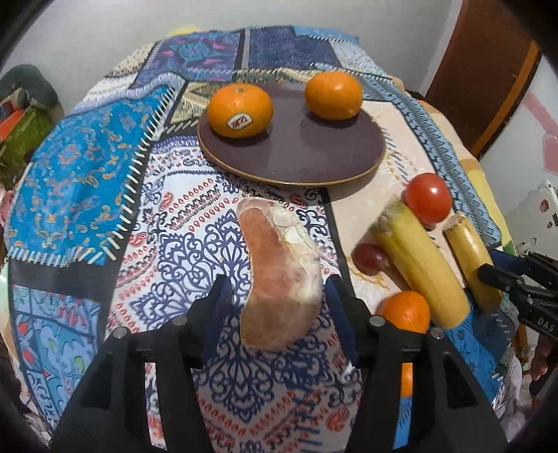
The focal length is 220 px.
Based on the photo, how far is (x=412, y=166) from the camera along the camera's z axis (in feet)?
0.697

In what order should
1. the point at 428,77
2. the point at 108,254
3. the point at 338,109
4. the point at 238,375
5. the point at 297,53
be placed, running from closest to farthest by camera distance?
the point at 238,375 → the point at 108,254 → the point at 338,109 → the point at 297,53 → the point at 428,77

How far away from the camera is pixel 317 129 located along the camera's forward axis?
8.45 inches

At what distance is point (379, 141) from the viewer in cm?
19.3

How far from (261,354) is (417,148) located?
0.288 m

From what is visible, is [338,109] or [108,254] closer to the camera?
[108,254]

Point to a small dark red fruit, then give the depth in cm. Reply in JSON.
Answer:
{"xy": [370, 259], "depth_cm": 13.6}

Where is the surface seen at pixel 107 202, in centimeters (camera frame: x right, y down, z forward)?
(-16.1, -2.1, 15.2)

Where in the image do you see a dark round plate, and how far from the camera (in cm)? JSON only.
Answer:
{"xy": [307, 153], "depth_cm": 19.2}

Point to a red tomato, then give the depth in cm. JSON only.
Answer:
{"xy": [428, 197], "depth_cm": 15.1}

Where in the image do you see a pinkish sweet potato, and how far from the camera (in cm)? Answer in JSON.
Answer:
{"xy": [279, 268], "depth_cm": 11.1}

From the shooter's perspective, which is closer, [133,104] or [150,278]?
[150,278]

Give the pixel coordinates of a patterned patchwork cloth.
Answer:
[87, 174]

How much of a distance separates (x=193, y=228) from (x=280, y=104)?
0.182m

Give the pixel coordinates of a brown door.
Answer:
(485, 70)

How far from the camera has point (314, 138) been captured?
0.676ft

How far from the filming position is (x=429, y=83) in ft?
4.410

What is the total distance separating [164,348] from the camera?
5.7 centimetres

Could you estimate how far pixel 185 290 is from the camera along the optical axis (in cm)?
12.7

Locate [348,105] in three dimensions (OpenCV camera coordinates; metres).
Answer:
(0.073, -0.126, 0.193)

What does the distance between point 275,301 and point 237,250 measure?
0.054 metres

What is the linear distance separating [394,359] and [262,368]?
0.082 m

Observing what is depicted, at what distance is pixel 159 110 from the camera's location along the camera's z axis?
0.676ft
